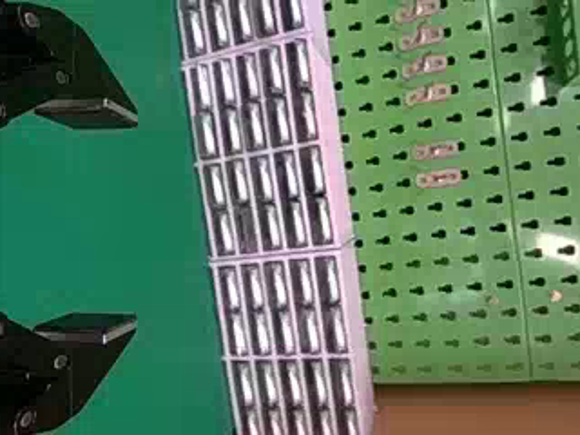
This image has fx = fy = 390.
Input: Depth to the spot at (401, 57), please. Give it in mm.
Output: Around 693 mm.
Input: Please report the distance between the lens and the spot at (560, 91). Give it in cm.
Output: Around 61.7 cm.
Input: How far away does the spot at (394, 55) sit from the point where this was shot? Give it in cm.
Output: Around 69.7 cm.
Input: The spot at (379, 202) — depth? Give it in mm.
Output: Around 722 mm.
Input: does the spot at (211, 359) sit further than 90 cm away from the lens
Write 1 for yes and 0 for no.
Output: 0
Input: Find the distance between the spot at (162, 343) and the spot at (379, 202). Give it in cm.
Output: Around 43.7 cm.
